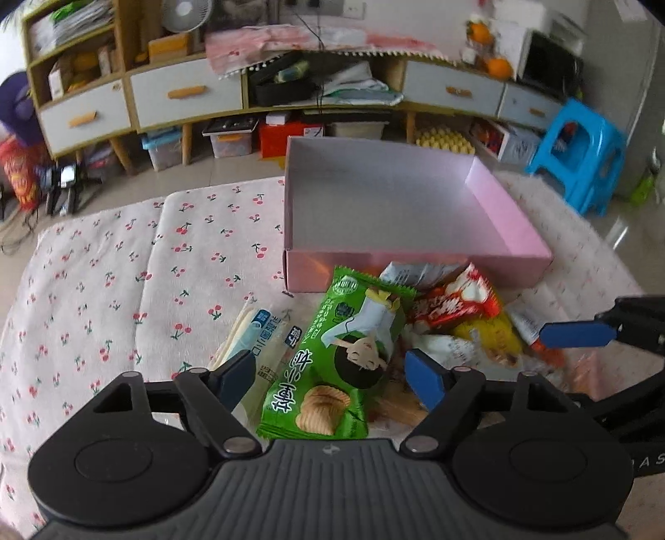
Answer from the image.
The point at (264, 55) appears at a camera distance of 73.3 cm.
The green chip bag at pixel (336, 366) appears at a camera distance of 15.1 cm.
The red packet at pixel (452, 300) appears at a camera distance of 20.9 cm.
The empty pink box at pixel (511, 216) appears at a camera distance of 29.8 cm.
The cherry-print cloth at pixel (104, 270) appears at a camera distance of 24.3 cm.
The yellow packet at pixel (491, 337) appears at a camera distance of 20.7 cm.
